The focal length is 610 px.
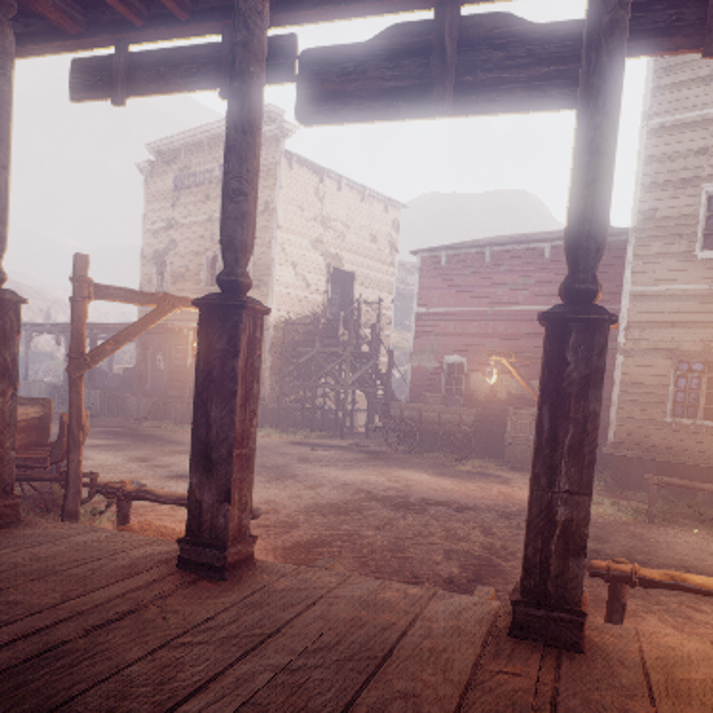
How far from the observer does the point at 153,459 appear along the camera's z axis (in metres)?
14.5

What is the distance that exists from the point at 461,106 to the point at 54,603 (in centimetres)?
368

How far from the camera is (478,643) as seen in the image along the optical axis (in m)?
2.81

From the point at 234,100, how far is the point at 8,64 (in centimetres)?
193

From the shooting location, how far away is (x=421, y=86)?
4132 mm

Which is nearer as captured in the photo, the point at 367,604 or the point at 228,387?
the point at 367,604

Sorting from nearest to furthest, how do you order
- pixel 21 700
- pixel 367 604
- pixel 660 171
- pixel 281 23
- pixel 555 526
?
pixel 21 700 → pixel 555 526 → pixel 367 604 → pixel 281 23 → pixel 660 171

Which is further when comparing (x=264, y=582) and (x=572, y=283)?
(x=264, y=582)

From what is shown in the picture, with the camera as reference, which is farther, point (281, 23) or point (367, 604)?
point (281, 23)

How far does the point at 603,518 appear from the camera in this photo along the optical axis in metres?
11.1

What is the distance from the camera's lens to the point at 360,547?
7.99 metres

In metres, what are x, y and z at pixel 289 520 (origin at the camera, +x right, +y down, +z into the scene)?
(-1.01, 2.57, 9.21)

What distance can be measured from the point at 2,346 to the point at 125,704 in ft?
10.4

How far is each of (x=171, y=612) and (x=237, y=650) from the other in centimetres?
60

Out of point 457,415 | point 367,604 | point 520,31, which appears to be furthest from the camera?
point 457,415

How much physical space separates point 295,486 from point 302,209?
1676cm

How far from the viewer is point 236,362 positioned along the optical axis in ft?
11.9

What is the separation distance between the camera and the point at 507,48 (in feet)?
13.0

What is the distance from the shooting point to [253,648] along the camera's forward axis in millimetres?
2594

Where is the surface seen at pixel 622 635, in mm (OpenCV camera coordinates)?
(1412, 1487, 3039)

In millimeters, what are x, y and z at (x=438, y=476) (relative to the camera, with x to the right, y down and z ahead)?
(2076, 3074, 14962)

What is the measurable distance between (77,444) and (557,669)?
6.03m

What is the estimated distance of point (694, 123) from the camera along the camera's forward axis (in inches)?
578
